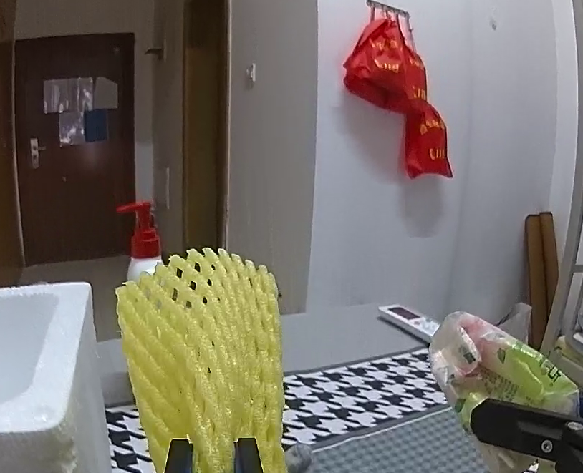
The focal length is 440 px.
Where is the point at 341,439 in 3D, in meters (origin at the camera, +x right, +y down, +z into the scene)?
(0.051, 0.183, 0.373)

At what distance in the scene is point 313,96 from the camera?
4.810ft

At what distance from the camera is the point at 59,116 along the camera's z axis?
329.0 cm

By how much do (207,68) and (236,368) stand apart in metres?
2.86

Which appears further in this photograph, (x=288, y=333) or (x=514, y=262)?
(x=514, y=262)

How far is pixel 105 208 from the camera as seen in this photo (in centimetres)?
362.4

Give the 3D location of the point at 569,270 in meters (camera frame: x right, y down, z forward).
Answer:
(0.949, 0.052, 1.283)

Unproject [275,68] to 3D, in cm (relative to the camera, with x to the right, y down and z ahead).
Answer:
(-4.0, -68.3, 169.3)

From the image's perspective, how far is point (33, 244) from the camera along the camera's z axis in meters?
3.35

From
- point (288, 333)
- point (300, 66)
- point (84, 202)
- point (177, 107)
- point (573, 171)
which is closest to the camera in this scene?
point (288, 333)

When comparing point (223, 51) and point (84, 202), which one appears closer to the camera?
point (223, 51)

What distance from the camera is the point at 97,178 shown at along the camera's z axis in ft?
11.64

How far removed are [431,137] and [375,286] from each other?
0.62 m

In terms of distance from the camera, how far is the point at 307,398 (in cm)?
43.8

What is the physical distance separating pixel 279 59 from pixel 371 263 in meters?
0.87

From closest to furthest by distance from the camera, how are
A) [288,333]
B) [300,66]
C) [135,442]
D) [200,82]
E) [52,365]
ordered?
1. [52,365]
2. [135,442]
3. [288,333]
4. [300,66]
5. [200,82]

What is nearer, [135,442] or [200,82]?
[135,442]

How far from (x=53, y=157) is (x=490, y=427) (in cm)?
386.3

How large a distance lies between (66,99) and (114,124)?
0.47 m

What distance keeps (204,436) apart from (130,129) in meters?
3.88

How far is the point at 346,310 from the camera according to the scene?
27.93 inches

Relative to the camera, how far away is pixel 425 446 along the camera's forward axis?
36.9 cm

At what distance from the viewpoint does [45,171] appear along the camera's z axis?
3.31m
